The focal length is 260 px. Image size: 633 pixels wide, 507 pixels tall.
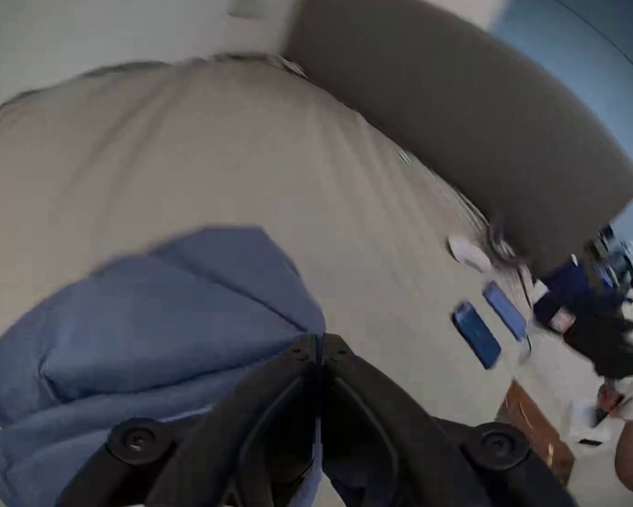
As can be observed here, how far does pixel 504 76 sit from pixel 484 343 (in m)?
0.679

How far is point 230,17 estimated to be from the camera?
73.2 centimetres

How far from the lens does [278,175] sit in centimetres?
52.2

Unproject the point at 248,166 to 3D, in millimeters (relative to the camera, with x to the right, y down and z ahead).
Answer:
(-145, -182, 510)

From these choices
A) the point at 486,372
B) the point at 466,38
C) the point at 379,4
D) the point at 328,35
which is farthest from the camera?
the point at 328,35

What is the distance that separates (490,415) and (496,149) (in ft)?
2.180

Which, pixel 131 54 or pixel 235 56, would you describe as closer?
pixel 131 54

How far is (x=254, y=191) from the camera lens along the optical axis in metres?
0.475

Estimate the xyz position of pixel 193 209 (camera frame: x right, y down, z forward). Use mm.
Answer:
(-212, -72, 408)

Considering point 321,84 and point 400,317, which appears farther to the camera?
point 321,84

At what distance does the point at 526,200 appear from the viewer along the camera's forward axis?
561mm

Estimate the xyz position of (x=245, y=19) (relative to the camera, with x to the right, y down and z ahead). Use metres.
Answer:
(-0.320, -1.001, 0.778)

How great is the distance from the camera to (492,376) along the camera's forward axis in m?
0.403

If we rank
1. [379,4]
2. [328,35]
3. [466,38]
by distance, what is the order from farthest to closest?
[328,35] → [379,4] → [466,38]

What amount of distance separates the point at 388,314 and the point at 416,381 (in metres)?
0.123

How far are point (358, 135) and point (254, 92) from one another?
0.376 metres

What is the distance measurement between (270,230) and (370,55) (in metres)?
0.764

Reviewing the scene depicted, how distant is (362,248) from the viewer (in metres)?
0.480

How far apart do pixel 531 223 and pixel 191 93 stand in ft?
3.553

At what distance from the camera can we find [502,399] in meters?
0.380

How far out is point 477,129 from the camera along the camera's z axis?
1.931 feet

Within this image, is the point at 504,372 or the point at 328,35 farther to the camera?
the point at 328,35

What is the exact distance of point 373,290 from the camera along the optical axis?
0.435 meters
